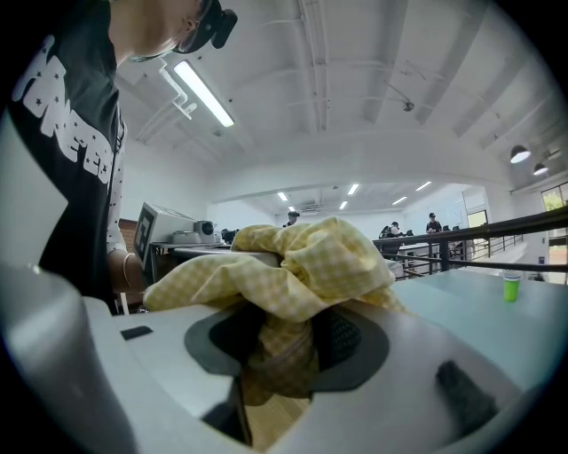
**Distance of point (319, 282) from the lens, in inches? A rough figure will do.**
About 3 inches.

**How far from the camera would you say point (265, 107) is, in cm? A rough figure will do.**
About 201 centimetres.

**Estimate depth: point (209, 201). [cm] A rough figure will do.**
About 302 centimetres.

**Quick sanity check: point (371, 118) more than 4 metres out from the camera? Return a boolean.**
False

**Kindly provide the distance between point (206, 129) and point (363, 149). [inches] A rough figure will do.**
About 124 inches.

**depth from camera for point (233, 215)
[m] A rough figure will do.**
About 3.99 metres.

